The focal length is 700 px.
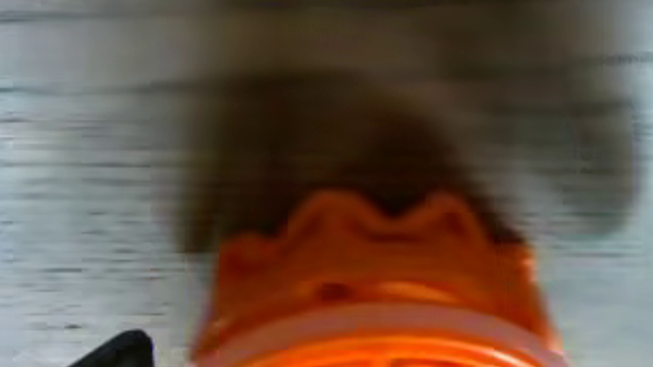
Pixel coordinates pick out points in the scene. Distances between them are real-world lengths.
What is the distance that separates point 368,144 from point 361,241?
0.041ft

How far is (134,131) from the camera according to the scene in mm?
91

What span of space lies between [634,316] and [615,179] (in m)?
0.034

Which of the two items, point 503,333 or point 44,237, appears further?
point 44,237

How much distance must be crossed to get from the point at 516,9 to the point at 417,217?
32 millimetres

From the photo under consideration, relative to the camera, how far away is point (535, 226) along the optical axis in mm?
100

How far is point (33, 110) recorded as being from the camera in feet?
0.293

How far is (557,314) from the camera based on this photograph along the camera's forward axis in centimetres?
11.4

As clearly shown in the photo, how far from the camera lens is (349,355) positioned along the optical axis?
8.0cm

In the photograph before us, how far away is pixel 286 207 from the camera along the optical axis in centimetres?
9.9

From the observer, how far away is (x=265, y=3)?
77mm

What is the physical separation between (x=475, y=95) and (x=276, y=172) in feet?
0.093

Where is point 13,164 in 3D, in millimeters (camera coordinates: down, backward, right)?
(-3, -95, -39)

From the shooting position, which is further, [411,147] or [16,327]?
[16,327]

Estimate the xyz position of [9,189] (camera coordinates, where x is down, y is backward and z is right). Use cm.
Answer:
(0.1, -9.9, -4.1)

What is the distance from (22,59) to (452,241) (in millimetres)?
57

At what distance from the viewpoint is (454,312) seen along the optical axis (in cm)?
8.2

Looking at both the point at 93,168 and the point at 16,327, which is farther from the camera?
the point at 16,327

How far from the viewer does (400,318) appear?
0.264 feet

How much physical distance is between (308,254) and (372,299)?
1.2 cm

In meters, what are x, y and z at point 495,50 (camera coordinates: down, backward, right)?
(-0.016, -0.079, 0.020)
